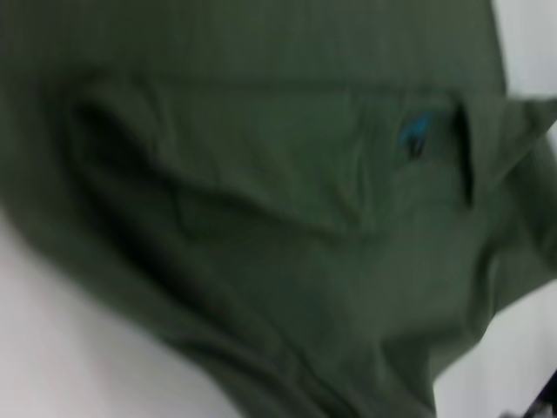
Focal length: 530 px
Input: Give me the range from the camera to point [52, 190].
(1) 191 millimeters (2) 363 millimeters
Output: 1
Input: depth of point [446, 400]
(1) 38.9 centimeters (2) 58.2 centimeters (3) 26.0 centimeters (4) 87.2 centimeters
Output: 1
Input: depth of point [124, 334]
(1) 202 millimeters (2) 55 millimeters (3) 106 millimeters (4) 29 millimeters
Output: 1
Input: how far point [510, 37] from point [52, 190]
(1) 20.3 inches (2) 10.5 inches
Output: 1
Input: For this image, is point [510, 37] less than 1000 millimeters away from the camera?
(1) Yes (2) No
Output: 1
